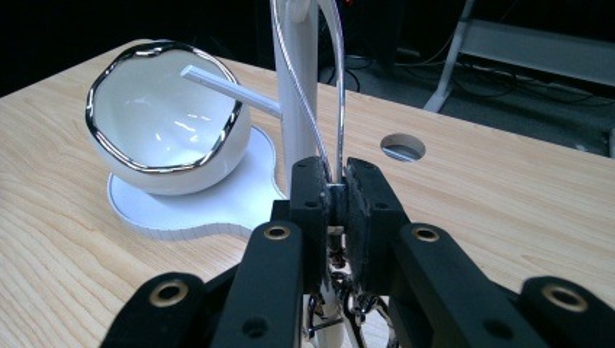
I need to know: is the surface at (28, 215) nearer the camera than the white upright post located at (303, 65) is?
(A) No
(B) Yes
A
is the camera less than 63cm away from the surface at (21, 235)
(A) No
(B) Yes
B
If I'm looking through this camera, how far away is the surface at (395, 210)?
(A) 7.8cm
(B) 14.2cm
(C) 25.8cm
A
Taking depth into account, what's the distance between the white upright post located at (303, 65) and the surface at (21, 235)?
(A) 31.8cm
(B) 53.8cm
A
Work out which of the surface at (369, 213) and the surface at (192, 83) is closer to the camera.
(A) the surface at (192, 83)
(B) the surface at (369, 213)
B
